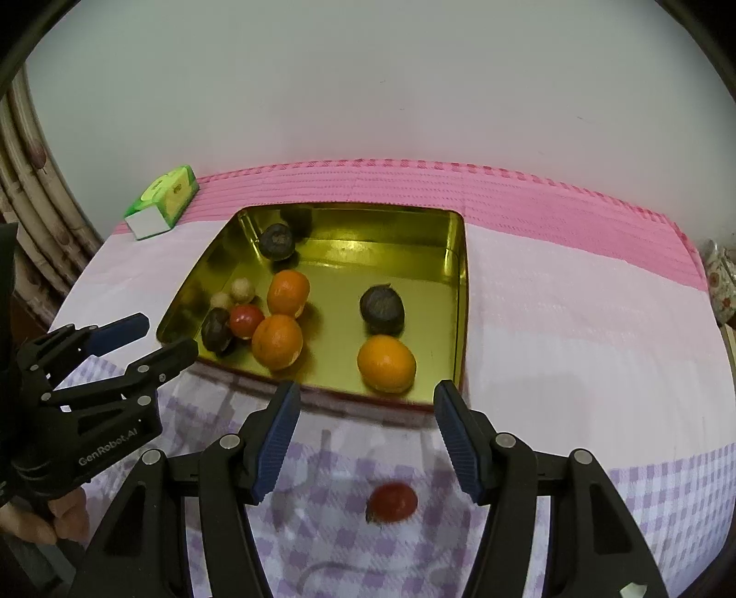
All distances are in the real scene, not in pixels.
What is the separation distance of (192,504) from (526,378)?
0.279 meters

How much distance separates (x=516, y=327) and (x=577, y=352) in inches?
2.50

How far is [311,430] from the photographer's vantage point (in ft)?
0.610

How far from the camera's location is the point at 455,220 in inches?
9.18

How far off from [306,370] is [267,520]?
0.395 feet

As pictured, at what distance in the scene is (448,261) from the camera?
262mm

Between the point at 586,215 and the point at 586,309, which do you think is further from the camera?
the point at 586,215

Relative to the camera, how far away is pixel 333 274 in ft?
0.884

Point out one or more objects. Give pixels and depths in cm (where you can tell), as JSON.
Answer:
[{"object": "red fruit", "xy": [392, 503], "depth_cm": 13.4}, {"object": "checked cloth", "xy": [621, 483]}]

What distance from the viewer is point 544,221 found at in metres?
0.291

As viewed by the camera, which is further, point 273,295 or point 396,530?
point 273,295

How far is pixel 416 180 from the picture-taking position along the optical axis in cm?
35.7

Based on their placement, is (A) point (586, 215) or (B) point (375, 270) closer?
(B) point (375, 270)

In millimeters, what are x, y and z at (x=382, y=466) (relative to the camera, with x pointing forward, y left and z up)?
(168, -11, -101)

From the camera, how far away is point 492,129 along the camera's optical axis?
1.043 ft

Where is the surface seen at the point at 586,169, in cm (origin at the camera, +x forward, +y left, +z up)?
(30.3, -34.8, 22.7)

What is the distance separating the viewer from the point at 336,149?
40.4cm

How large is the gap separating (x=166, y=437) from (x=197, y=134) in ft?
1.741
